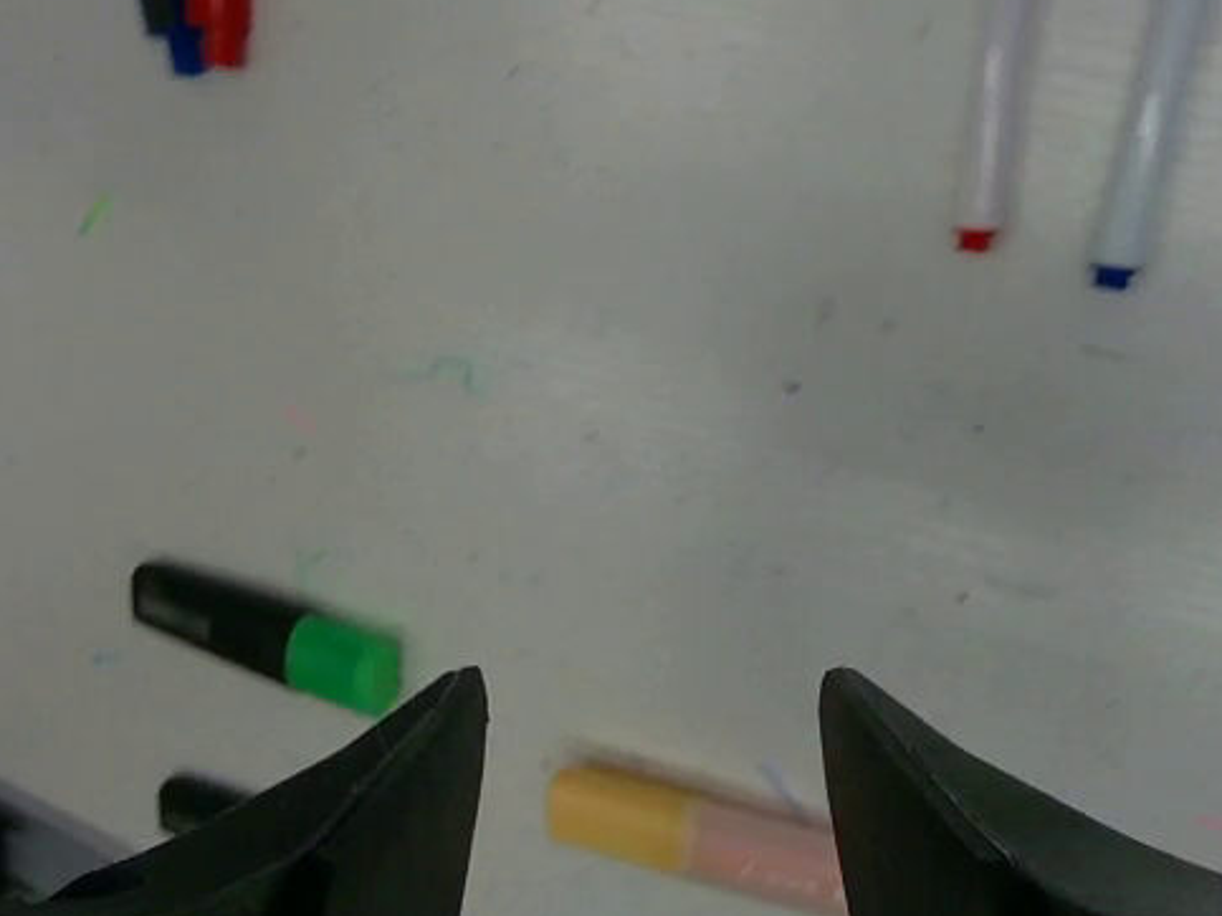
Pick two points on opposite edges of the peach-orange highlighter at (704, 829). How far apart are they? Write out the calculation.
Actual size ≈ 2.3 cm
Edge pixels: (691, 877), (713, 797)
Apparent size = √((713 - 691)² + (877 - 797)²) = 83 px
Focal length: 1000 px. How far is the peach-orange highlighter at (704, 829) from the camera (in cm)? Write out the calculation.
Depth = focal length · actual size / apparent size = 1000 · 2.3 / 83 = 27.7 cm
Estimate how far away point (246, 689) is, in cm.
34.2
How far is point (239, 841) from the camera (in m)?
0.080
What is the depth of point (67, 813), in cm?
39.8
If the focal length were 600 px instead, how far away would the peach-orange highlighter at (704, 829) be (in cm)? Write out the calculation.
Depth = focal length · actual size / apparent size = 600 · 2.3 / 83 = 16.6 cm
